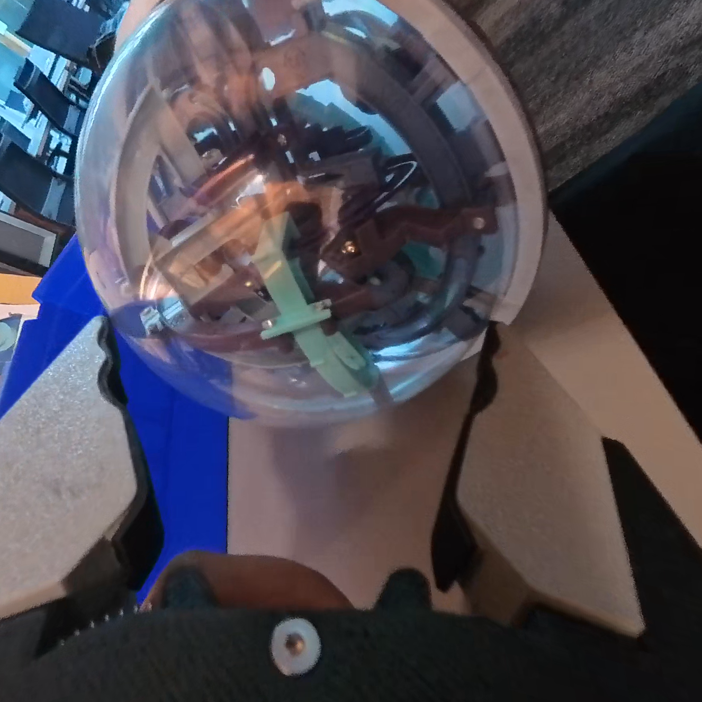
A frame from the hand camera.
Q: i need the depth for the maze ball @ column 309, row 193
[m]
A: approximately 0.107 m
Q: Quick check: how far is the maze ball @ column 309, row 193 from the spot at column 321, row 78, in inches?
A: approximately 1.0 in
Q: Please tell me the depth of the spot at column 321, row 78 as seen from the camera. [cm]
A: approximately 10.1 cm
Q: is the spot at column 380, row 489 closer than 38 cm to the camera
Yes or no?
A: yes
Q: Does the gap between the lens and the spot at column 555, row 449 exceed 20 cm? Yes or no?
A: no
